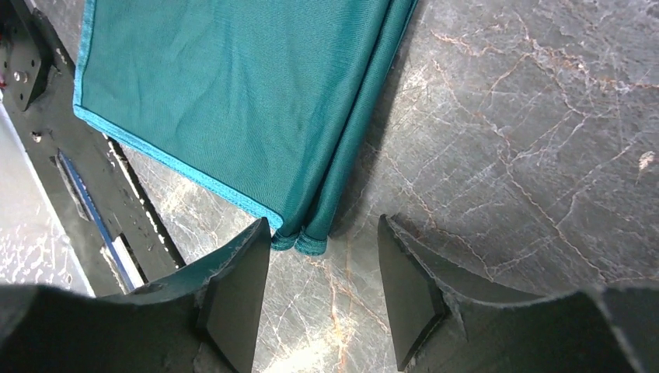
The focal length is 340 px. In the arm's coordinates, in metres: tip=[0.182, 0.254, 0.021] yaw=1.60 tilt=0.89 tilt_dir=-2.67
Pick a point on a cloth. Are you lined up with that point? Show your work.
Cloth: pixel (231, 85)
Spot straight below the gripper: (332, 221)
Gap right in the picture ≈ -0.068 m
Gap up in the picture ≈ 0.070 m
Picture right, in the arm's axes = (cos(yaw), sin(yaw)) = (cos(1.60), sin(1.60)) = (-0.029, 1.000)
Picture up, in the arm's axes = (-sin(yaw), cos(yaw)) = (-1.000, -0.029)
Move = gap right · picture right + gap up · picture up = -0.068 · (-0.029, 1.000) + 0.070 · (-1.000, -0.029) = (-0.068, -0.070) m
New position = tip + move = (0.182, 0.254) + (-0.068, -0.070) = (0.114, 0.184) m
Distance to move = √((-0.068)² + (-0.070)²) = 0.098 m
Lined up (within 0.02 m)? 0.098 ≥ 0.02, so no
